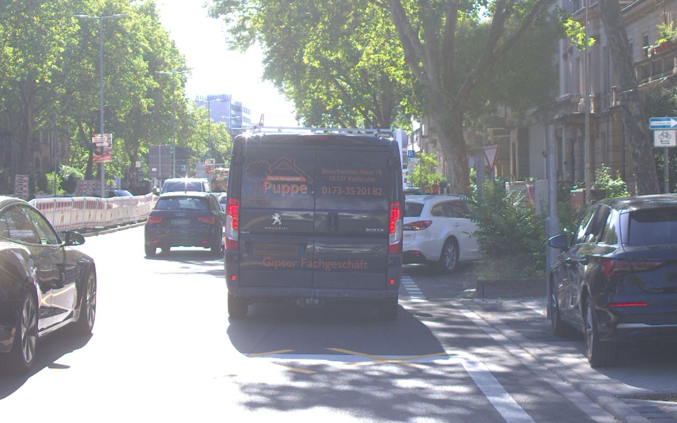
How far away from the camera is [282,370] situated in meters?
11.3

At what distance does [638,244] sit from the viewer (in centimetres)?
1087

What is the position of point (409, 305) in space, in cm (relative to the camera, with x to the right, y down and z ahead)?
(97, 126, 1808)

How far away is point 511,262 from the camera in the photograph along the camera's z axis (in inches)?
791

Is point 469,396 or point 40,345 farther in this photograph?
point 40,345

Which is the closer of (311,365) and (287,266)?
(311,365)

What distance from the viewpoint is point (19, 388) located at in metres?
9.90

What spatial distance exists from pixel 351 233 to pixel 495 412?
5.71 metres

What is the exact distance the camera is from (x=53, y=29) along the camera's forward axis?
7472cm

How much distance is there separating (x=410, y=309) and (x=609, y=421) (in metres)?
8.56

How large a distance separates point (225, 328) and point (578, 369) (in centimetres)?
461

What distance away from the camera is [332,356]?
12331 millimetres

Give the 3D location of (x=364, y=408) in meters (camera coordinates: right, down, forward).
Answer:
(0.18, 1.38, 9.38)

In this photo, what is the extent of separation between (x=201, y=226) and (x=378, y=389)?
61.7ft

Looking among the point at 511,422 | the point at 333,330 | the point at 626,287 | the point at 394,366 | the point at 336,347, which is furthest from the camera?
the point at 333,330

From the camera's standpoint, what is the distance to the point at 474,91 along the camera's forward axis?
39100 millimetres

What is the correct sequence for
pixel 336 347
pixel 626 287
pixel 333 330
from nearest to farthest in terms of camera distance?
pixel 626 287 < pixel 336 347 < pixel 333 330

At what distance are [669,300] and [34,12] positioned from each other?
65968 mm

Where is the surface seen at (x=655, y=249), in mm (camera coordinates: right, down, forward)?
(2517, 302, 10562)

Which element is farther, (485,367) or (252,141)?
(252,141)

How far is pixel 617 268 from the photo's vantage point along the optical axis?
10.9 metres

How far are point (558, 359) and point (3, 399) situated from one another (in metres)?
5.04

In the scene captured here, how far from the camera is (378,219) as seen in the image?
1465 cm
